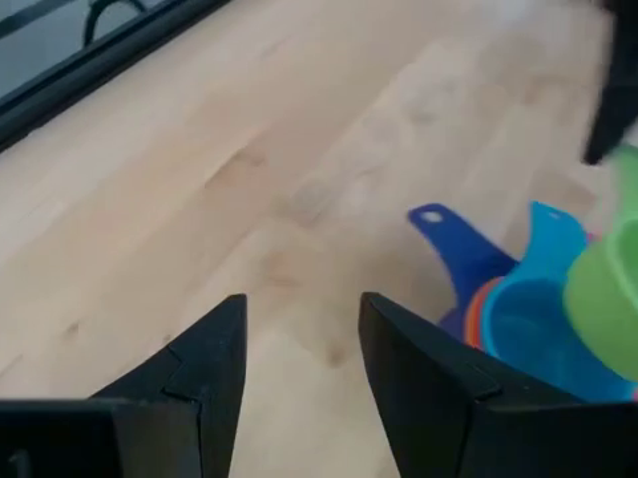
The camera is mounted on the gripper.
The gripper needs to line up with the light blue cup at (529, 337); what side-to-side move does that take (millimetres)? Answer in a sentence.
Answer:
My estimate is 126 mm right.
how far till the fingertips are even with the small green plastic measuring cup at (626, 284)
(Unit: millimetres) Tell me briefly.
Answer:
Around 26 mm to go.
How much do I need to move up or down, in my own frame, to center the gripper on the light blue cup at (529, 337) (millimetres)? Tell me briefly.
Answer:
Approximately 66 mm down.
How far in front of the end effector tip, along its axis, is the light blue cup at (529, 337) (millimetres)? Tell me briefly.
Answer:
95 mm from the fingertips.
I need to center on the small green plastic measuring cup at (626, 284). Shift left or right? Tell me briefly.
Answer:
Right, I think.
